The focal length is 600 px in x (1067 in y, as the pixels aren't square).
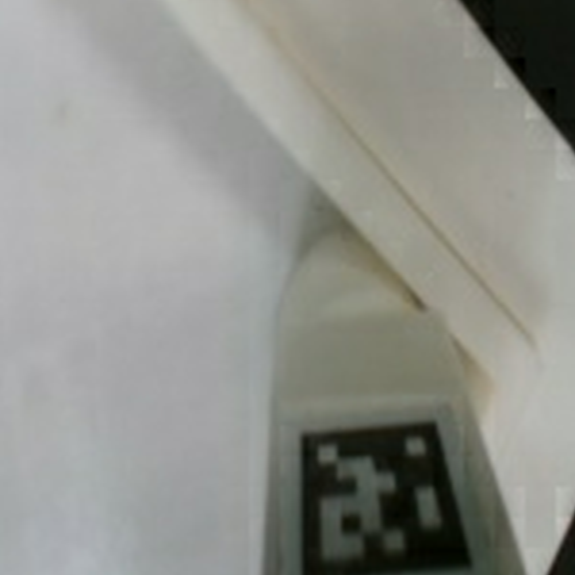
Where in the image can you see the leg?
(381,481)

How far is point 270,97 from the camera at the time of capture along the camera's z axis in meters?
0.106

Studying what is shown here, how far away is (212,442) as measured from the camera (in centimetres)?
14.3

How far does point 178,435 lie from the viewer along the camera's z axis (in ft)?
0.467

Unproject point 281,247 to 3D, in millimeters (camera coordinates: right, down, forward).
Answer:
(-1, -5, 135)

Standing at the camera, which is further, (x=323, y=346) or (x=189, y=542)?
(x=189, y=542)

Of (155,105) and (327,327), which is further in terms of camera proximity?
(155,105)

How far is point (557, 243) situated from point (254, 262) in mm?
63

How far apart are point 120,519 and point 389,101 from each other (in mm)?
85

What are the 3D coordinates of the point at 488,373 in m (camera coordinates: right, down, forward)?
(0.039, 0.009, 0.115)

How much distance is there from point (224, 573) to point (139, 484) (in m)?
0.023

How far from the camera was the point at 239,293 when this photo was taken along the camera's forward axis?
137 mm

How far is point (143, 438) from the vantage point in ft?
0.467

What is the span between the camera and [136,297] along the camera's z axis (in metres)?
0.137

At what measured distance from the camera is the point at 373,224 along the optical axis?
0.110m

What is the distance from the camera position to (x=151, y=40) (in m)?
0.128

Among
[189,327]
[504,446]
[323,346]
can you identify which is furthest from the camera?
[189,327]

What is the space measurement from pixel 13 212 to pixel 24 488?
3.6 cm
